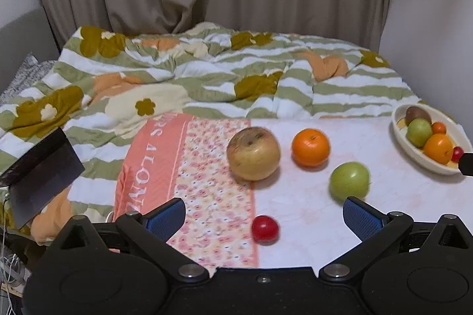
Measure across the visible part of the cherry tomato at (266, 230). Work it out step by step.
True span ≈ 3.3 cm
Endpoints: (250, 230), (279, 230)
Span in the image = 279 − 250 = 29 px
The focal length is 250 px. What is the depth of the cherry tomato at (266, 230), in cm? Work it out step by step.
Distance from the camera = focal length × true span / span in the image = 250 × 3.3 / 29 = 28.4 cm
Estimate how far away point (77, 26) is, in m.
1.06
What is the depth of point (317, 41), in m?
1.25
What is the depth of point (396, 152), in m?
0.40
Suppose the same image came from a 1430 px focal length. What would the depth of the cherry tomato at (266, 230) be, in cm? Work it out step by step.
Distance from the camera = focal length × true span / span in the image = 1430 × 3.3 / 29 = 162.7 cm
